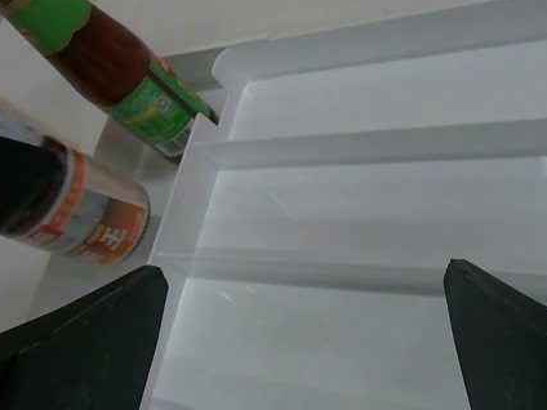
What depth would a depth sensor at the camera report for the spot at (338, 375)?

26.6cm

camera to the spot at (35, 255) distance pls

44.6cm

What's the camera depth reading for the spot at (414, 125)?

30.9cm

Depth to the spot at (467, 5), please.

28.7cm

